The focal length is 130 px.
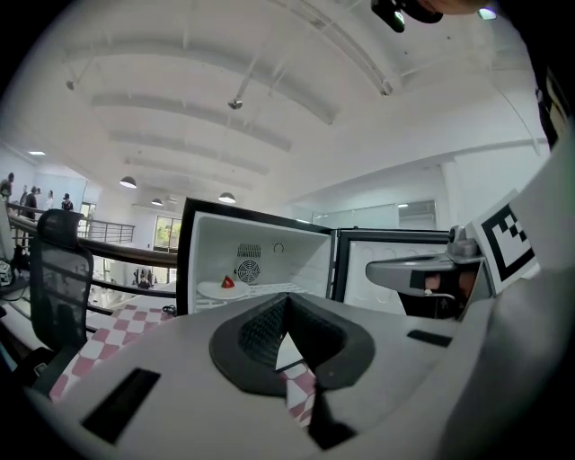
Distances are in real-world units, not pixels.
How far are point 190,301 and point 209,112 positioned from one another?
3402mm

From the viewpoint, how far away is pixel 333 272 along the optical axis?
391 mm

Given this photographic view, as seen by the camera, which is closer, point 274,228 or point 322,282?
point 274,228

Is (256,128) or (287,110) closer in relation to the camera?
(287,110)

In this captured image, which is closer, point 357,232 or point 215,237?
point 357,232

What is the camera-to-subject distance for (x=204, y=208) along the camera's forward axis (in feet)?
0.734

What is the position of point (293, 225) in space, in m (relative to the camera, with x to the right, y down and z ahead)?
(0.017, -0.007, 0.337)

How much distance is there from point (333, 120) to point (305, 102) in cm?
71.8

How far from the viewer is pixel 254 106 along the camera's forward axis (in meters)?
2.058

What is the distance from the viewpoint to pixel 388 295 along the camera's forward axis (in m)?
0.296

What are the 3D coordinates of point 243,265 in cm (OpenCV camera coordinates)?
(-15.4, 13.1, 45.8)

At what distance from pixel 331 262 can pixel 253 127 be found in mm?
3319

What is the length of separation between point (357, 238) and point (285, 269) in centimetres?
31.8

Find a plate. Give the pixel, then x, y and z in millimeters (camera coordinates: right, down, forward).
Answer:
[208,290], at (-208, 167, 316)

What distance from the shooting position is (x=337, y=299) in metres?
0.361

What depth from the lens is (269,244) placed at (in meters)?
0.527

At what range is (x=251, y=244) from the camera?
486 millimetres

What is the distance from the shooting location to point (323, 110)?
1972mm
